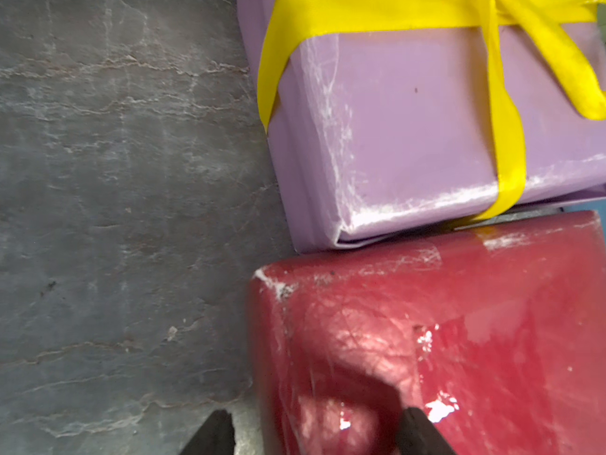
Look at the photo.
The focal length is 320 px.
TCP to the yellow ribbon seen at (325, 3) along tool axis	52 millimeters
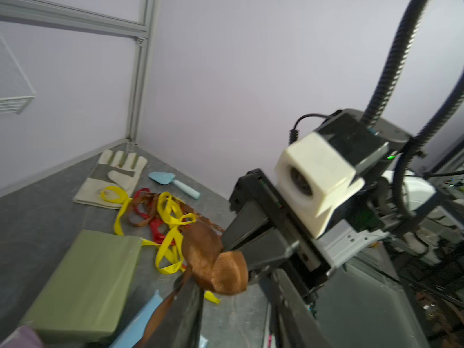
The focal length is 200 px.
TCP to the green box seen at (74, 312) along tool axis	130 millimeters
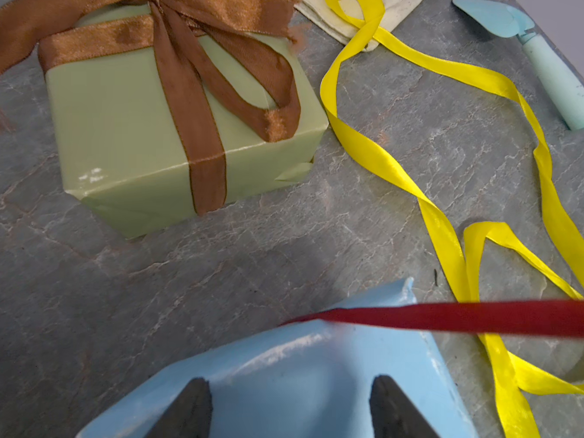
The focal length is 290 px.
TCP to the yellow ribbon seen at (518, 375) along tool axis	71 millimeters
